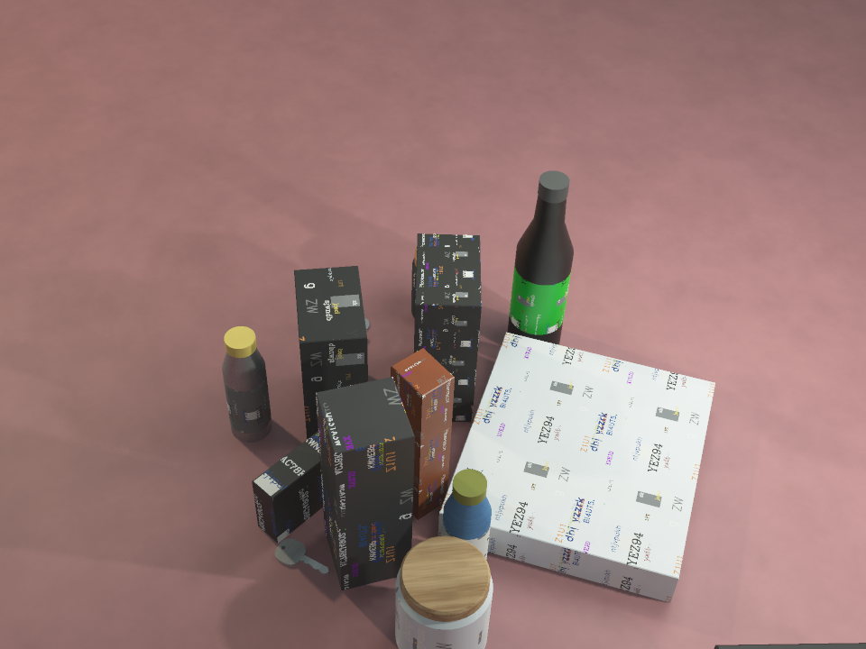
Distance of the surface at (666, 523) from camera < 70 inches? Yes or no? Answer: yes
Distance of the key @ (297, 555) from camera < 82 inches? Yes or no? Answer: yes
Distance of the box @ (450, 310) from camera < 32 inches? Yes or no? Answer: no
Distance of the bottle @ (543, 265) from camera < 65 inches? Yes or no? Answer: yes
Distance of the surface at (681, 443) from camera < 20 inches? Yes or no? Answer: no
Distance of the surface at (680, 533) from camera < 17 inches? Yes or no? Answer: no
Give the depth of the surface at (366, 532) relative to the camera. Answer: 40.5 inches
